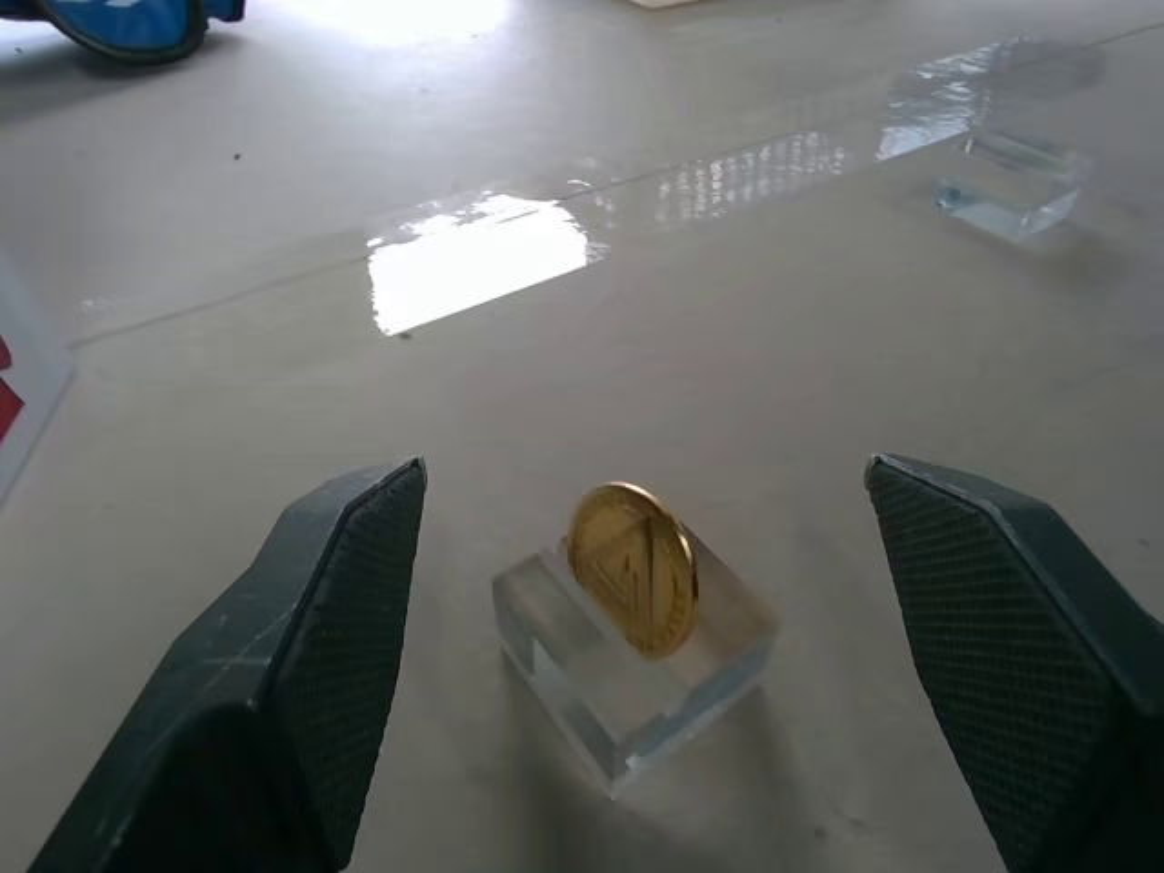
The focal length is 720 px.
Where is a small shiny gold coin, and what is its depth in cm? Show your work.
Location: (628, 550)
Edge pixels: (584, 499), (692, 627)
Apparent span = √((692 - 584)² + (627 - 499)²) = 167 px
Real span ≈ 2.5 cm
Distance from the camera = focal length · real span / apparent span = 720 · 2.5 / 167 = 10.8 cm
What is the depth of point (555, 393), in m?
0.176
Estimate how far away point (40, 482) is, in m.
0.156
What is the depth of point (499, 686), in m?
0.122
